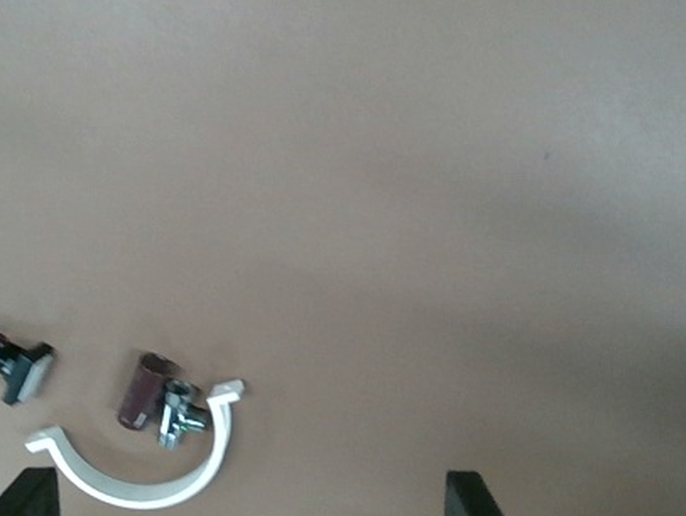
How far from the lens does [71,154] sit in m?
0.50

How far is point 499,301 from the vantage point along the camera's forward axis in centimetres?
54.1

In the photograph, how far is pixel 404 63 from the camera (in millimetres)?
486

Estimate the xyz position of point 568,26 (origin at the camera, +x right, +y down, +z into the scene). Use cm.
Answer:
(16.1, -16.6, 48.1)

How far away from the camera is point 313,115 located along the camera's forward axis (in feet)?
1.63

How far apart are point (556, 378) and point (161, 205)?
0.36m

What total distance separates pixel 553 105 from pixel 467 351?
20.5cm

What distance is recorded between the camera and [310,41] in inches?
18.90

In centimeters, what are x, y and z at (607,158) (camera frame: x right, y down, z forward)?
(19.8, -7.5, 50.9)

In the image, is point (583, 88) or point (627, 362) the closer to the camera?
point (583, 88)

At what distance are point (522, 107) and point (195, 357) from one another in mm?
330

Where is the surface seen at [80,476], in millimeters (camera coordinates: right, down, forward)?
(-233, 193, 562)

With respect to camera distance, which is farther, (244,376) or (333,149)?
(244,376)

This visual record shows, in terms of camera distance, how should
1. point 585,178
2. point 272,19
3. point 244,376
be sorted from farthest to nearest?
1. point 244,376
2. point 585,178
3. point 272,19

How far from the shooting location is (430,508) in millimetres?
596

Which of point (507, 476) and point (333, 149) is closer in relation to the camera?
point (333, 149)

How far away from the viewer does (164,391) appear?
545 mm

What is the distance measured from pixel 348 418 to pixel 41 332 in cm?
27.5

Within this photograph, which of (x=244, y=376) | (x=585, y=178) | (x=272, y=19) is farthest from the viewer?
(x=244, y=376)

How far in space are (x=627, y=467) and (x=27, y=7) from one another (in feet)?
2.02

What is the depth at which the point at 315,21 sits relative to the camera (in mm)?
476

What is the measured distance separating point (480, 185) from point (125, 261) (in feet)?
0.95

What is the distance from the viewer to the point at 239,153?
0.50m
